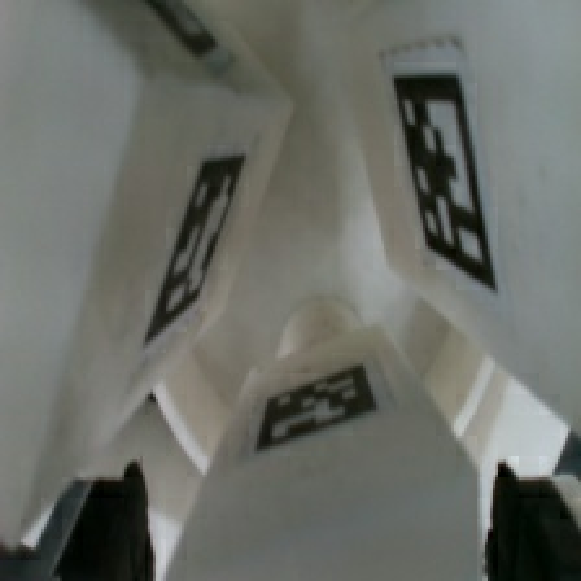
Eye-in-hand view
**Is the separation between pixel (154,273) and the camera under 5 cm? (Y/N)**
N

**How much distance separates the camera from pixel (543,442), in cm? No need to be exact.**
12 cm

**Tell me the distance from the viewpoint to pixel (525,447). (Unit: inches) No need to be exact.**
5 in

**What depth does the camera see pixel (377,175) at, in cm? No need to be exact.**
11 cm

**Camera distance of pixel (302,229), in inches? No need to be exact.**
5 in

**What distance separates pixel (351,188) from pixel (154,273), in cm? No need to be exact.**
8 cm

